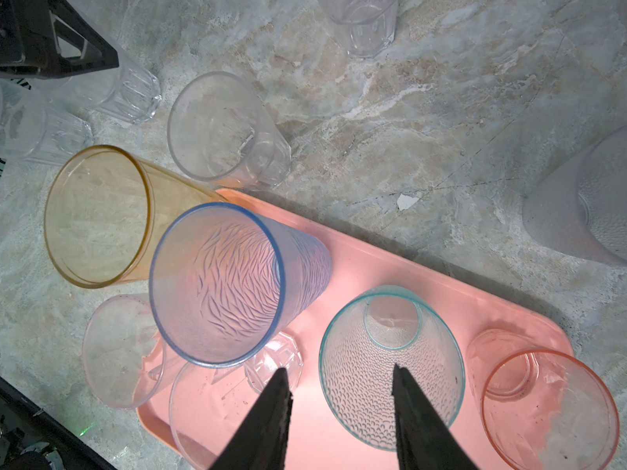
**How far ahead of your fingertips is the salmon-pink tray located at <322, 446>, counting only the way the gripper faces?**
around 84 mm

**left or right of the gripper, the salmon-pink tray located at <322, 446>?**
left

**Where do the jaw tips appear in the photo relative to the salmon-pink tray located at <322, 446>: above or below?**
above

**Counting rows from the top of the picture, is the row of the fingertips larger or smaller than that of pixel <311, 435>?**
smaller

